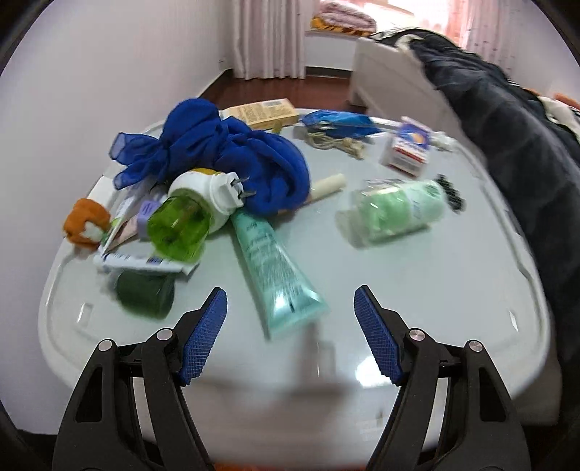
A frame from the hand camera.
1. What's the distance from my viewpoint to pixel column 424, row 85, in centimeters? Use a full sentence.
In this image, the depth of pixel column 424, row 85 is roughly 47.2 centimeters.
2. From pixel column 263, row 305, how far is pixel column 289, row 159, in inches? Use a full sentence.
In the real scene, pixel column 263, row 305 and pixel column 289, row 159 are separated by 4.5 inches, point to point.
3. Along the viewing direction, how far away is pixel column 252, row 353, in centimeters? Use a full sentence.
The estimated depth of pixel column 252, row 353 from the camera is 13.9 centimeters.
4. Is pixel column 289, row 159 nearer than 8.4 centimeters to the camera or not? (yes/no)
no
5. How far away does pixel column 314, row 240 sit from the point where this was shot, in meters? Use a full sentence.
Pixel column 314, row 240 sits 0.196 meters from the camera.
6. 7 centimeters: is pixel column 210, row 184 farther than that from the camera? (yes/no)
yes
